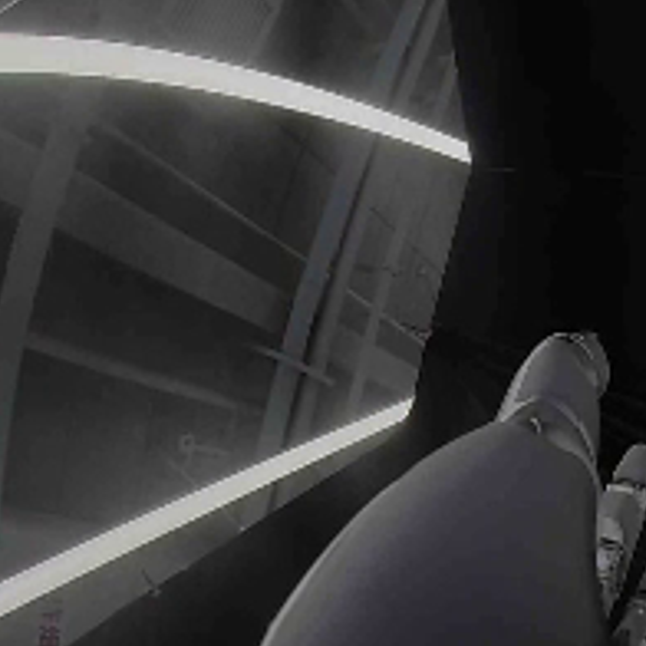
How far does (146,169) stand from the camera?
2244 millimetres

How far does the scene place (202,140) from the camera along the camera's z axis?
7.930ft

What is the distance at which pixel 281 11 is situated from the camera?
253.6 centimetres

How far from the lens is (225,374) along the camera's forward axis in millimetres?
2552

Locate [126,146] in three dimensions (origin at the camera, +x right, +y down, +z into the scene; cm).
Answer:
(-98.2, -67.8, 215.6)

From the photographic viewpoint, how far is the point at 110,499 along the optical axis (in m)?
2.279

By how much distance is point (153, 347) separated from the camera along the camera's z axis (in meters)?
2.317

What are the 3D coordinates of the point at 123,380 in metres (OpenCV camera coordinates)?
(-1.015, 0.197, 2.256)

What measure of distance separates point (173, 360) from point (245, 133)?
1044mm

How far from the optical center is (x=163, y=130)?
7.434 feet

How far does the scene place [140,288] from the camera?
2225 millimetres

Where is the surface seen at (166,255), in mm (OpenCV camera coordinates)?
(-770, -268, 2230)

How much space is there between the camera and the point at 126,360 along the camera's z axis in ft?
7.306
